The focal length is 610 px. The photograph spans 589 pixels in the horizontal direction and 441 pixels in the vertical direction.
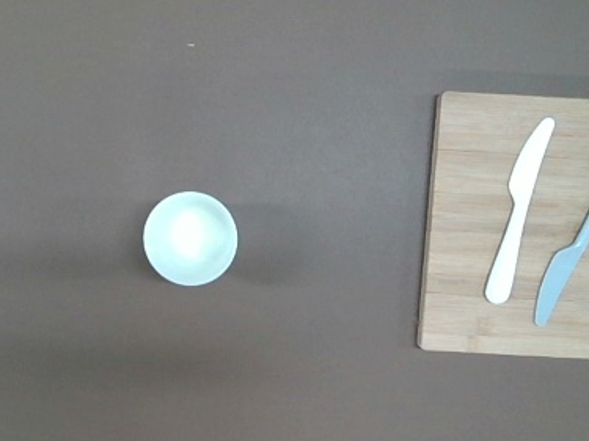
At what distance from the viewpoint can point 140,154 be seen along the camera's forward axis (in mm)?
566

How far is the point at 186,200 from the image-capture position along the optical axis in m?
0.49

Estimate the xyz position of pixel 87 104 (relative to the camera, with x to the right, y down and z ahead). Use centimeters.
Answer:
(-19.1, -10.7, 56.3)

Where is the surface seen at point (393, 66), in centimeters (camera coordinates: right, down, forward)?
(8.9, -13.9, 57.3)

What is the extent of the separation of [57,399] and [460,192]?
42.8 cm

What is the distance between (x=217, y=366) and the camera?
57.0 centimetres

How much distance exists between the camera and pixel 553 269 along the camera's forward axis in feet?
1.86

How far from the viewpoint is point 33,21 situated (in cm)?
56.0

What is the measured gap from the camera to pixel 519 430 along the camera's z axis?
0.58m

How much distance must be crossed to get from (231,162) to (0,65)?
23.0 centimetres

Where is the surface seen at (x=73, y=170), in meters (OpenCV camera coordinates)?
(-0.207, -0.046, 0.563)

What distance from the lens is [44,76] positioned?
56.1 cm

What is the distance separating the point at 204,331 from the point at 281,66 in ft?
0.84

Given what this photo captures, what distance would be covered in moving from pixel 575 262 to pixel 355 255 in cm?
20.1

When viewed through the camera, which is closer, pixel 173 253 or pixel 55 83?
pixel 173 253

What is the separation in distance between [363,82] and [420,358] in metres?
0.26

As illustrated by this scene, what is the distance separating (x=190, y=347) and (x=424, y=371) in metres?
0.23

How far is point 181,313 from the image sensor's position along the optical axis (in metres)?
0.57

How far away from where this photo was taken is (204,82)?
56.7 centimetres

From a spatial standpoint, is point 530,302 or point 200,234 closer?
point 200,234
